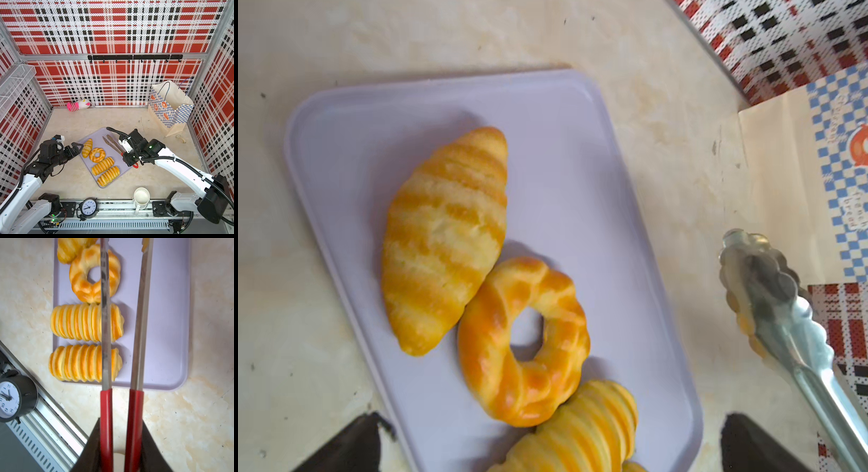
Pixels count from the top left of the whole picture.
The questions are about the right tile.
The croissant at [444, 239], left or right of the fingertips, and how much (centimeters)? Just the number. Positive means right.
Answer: -5.5
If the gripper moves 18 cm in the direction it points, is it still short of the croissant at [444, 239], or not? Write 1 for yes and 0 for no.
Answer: 0
